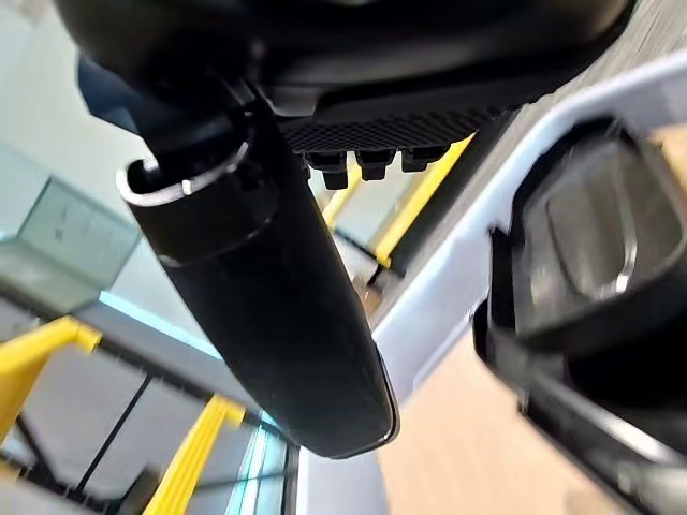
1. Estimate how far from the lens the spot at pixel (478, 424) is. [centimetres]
approx. 29.4 cm
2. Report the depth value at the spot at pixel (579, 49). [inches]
approx. 1.8 in
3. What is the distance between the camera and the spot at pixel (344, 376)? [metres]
approx. 0.075 m
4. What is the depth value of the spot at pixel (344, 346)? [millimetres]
approx. 70 mm
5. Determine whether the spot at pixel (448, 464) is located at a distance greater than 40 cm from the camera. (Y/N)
N
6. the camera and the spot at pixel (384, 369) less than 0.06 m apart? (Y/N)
N
